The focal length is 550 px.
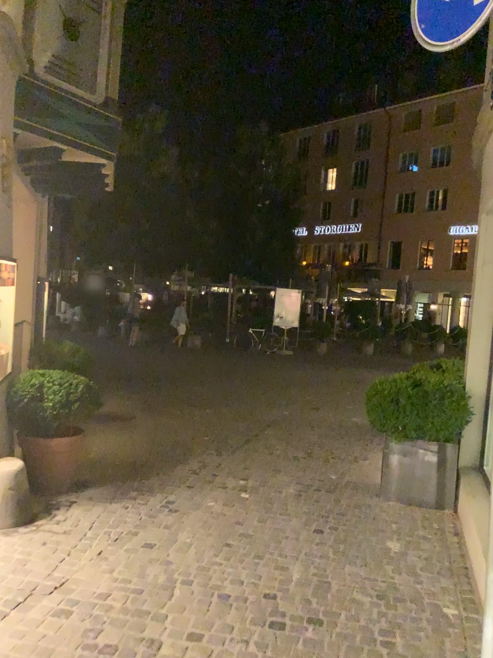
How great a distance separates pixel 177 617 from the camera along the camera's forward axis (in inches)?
111

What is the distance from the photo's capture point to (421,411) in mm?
4664

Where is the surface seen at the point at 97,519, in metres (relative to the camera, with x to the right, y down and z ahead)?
(-1.09, 1.45, 4.03)

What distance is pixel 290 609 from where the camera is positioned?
2934 mm

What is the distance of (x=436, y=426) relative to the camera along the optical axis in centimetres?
455

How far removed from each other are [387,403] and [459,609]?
2.07 m

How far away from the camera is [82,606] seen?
285 cm

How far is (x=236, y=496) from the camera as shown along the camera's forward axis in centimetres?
463

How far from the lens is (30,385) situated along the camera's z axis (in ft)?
14.5

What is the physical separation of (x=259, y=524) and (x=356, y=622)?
1.30m

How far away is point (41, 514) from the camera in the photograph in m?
4.08

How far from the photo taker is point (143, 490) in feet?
15.3

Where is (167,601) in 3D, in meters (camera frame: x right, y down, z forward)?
(-0.42, 1.50, 2.95)

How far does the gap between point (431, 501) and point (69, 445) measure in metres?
3.10

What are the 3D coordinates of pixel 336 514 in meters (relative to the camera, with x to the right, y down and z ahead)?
(0.72, 1.53, 4.36)
